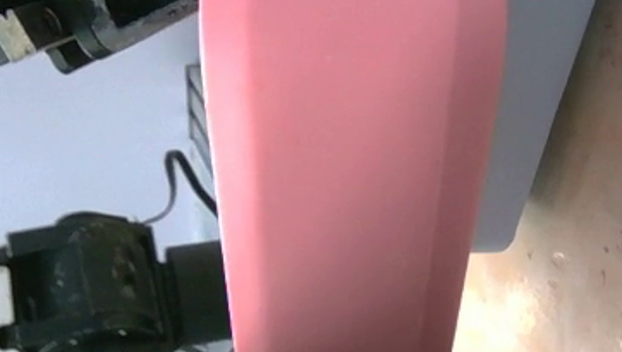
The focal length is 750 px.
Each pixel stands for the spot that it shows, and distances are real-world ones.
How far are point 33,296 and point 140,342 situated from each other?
0.198ft

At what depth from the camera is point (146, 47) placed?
711 mm

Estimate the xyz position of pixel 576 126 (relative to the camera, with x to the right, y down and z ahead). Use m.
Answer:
(0.063, -0.012, 0.174)

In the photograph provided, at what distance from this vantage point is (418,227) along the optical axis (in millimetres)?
84

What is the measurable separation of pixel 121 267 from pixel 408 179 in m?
0.354

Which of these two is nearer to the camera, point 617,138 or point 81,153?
point 617,138

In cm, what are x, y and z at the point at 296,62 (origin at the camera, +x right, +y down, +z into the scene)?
(-0.1, -1.1, 7.6)

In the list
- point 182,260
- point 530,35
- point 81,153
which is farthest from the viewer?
point 81,153

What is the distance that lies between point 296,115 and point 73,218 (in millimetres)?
375

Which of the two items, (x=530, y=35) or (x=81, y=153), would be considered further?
(x=81, y=153)

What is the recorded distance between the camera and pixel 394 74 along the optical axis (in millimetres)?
75

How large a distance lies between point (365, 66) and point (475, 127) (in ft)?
0.044

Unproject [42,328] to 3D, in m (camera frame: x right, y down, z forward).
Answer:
(-0.138, 0.080, 0.388)

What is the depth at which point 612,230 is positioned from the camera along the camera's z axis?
16.4cm

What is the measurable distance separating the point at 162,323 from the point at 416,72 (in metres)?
0.367

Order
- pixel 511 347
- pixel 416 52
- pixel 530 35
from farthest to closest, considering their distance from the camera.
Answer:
pixel 511 347
pixel 530 35
pixel 416 52

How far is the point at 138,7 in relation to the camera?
16.6 cm

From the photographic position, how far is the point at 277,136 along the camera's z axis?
80mm

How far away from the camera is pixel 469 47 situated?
7.3cm

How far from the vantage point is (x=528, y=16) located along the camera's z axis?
150mm

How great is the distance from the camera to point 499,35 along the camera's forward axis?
0.073 metres

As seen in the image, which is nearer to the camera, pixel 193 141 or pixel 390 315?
pixel 390 315
